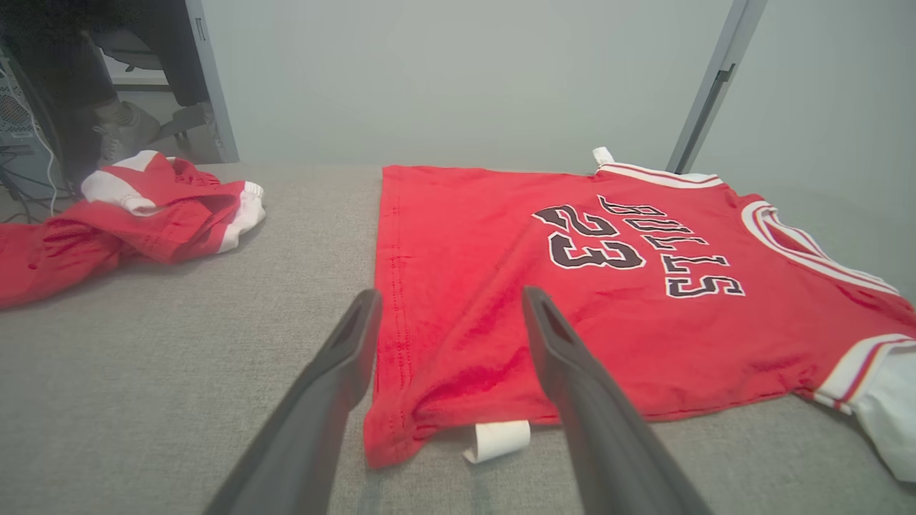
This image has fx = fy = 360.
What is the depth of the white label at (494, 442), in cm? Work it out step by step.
Real span: about 2.6 cm
Endpoints: (474, 444), (530, 439)
Apparent span = sqrt((530 - 474)^2 + (444 - 439)^2) = 56 px
Depth = focal length * real span / apparent span = 360 * 2.6 / 56 = 16.7 cm
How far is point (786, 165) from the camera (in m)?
0.831
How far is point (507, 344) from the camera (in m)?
0.201
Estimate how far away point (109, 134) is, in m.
1.027
